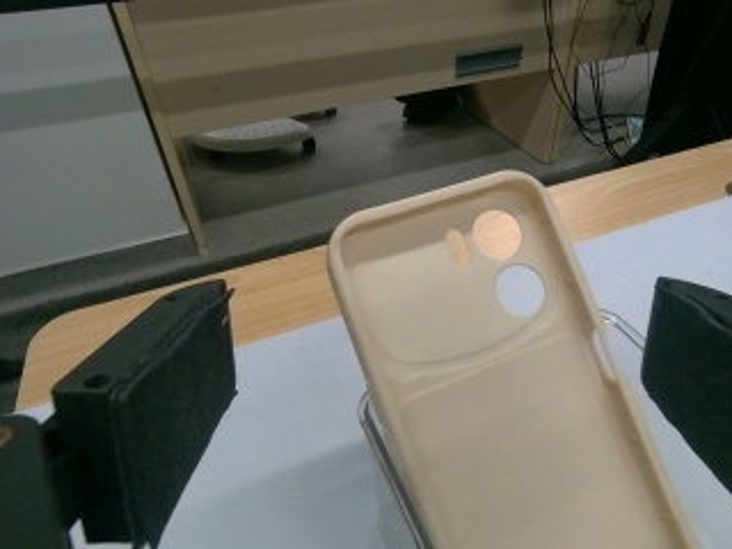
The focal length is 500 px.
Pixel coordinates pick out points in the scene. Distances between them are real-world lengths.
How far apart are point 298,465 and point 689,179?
16.09 inches

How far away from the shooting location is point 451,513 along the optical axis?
14.9cm

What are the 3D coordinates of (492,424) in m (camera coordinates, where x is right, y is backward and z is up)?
(0.041, -0.157, -0.048)

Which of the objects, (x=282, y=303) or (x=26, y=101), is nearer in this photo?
(x=282, y=303)

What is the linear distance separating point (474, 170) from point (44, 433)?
1.705m

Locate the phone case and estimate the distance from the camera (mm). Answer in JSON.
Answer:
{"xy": [497, 378], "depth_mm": 161}

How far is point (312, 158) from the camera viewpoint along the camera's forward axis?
1.805 meters

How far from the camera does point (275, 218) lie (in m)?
1.530

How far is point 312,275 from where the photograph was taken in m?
0.350

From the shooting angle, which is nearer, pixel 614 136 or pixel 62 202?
pixel 62 202

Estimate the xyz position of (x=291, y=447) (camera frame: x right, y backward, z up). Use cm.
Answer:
(-3.4, -22.9, -7.9)

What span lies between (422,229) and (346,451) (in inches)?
4.49

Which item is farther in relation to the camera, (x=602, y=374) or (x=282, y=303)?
(x=282, y=303)

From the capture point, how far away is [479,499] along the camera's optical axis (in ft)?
0.495

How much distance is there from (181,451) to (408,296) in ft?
0.324

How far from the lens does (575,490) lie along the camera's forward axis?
0.155 meters

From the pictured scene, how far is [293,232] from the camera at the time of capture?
4.820ft

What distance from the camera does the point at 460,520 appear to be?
0.488 ft
